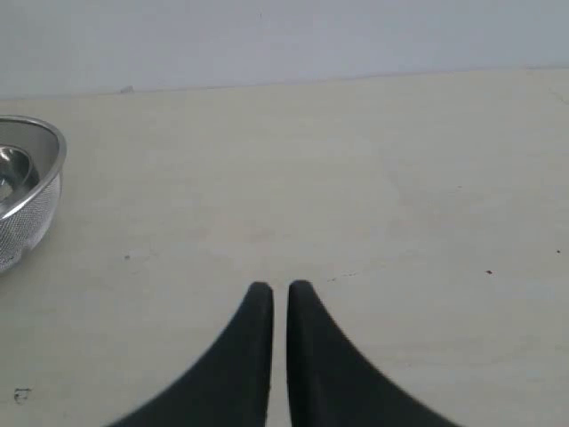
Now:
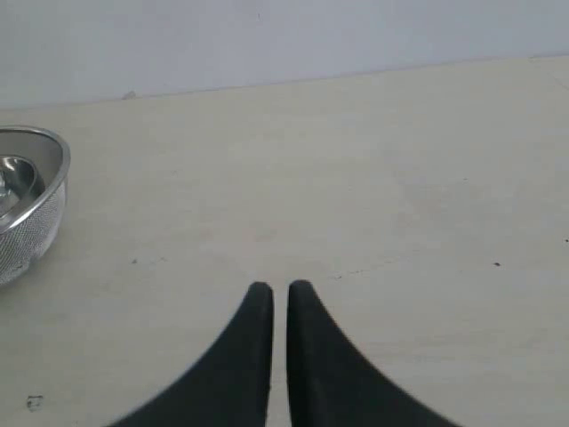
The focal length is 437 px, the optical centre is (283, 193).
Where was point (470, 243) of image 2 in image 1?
[465, 250]
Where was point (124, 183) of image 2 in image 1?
[119, 178]
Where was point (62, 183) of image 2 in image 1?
[58, 175]
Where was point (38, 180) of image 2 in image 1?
[33, 171]
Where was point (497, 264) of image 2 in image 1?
[489, 272]
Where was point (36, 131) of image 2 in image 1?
[33, 121]
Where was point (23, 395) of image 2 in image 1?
[11, 387]
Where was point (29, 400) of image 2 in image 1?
[17, 393]
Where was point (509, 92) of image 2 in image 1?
[506, 103]
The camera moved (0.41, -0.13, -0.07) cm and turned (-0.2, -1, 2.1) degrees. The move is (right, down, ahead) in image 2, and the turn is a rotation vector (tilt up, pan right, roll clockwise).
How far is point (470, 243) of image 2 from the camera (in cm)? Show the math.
Same point in image 1: (465, 250)
Lens distortion: small
Without the rotation = (465, 250) rotated by (0.2, 1, -2.1) degrees = (476, 242)
Parallax in x = 476 - 470 = 6 px, too small to triangulate
Estimated depth: about 37.2 cm
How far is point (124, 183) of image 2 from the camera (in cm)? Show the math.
Same point in image 1: (119, 178)
Lens distortion: small
Without the rotation = (119, 178) rotated by (0.2, 1, -2.1) degrees = (127, 182)
Parallax in x = 127 - 124 = 3 px, too small to triangulate
Estimated depth: about 49.3 cm
